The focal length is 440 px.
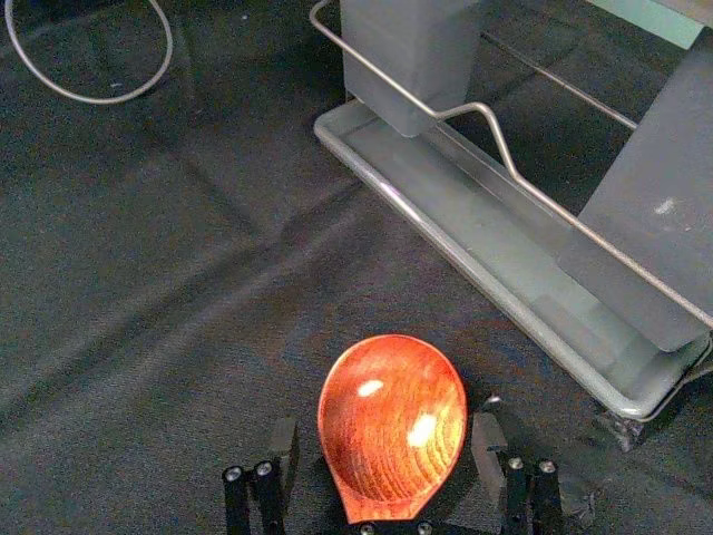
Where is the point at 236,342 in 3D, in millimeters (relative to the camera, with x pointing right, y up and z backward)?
(-59, -37, -218)

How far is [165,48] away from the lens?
33.6 centimetres

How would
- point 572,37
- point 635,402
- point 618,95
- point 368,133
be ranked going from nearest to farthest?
point 635,402 < point 368,133 < point 618,95 < point 572,37

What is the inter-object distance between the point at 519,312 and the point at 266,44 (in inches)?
10.99

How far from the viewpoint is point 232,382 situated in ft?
0.684

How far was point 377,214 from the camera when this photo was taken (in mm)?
259

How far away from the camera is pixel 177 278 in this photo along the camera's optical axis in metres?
0.236

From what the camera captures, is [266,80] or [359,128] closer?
[359,128]

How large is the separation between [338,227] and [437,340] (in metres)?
0.086

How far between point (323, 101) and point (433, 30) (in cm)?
13.9

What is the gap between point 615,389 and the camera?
0.628 ft

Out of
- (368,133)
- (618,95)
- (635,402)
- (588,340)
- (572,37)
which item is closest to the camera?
(635,402)

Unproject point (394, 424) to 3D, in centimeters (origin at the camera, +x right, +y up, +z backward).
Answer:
(1.7, -6.7, -18.8)

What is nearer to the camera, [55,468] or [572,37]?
[55,468]

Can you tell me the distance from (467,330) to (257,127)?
190mm

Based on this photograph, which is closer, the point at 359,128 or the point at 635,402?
the point at 635,402

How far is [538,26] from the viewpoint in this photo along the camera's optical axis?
0.353 m

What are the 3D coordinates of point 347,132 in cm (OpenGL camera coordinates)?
(-0.6, 8.6, -27.7)

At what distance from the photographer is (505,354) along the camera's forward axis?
0.704 feet

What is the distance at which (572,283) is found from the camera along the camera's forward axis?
0.229 m

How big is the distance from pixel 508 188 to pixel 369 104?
0.312 ft

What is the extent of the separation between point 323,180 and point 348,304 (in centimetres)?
8.7

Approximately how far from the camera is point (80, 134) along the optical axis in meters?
0.291
